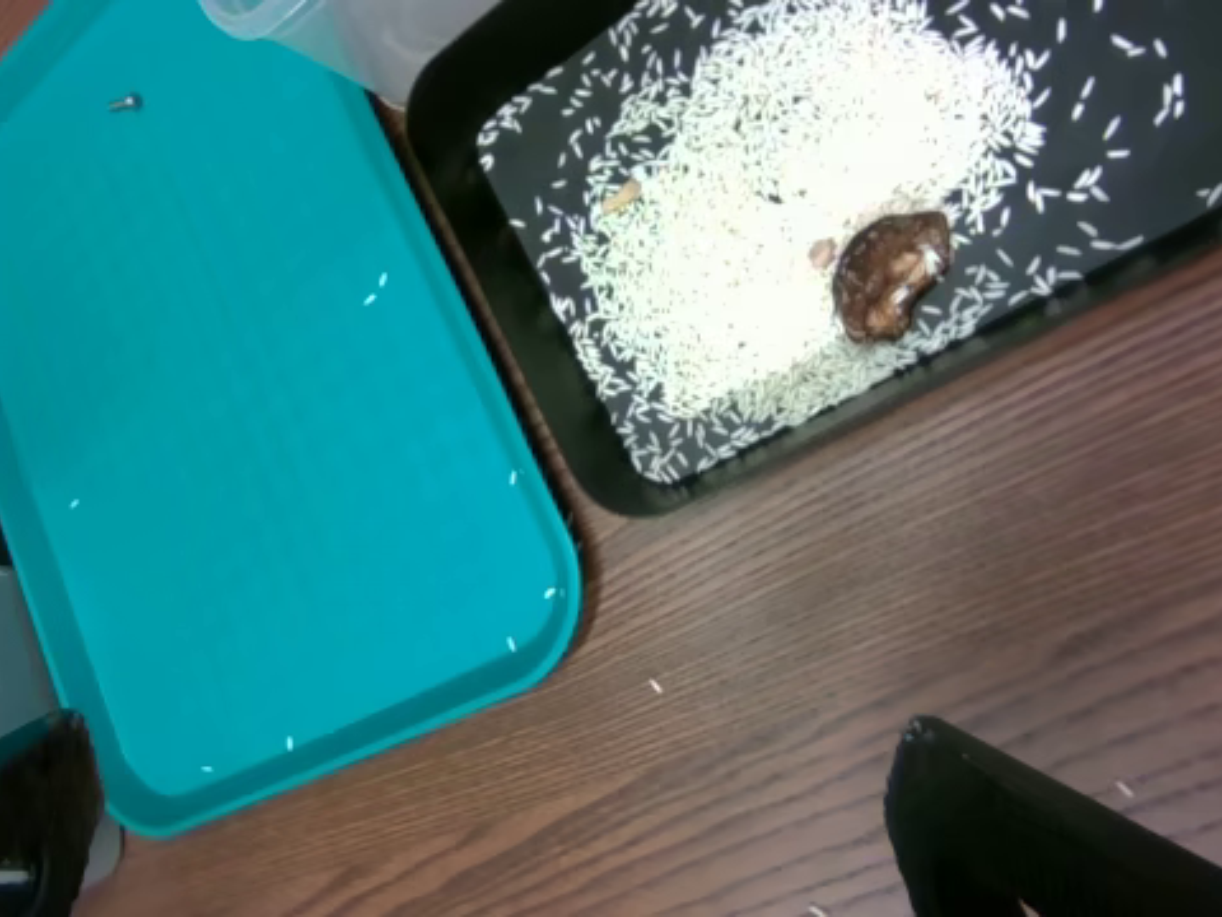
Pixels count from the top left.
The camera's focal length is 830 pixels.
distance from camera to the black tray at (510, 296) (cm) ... 33.0
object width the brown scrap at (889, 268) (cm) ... 2.9
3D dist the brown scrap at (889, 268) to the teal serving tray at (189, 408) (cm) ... 31.6
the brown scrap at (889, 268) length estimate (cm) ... 4.4
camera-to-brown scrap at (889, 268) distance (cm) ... 25.9
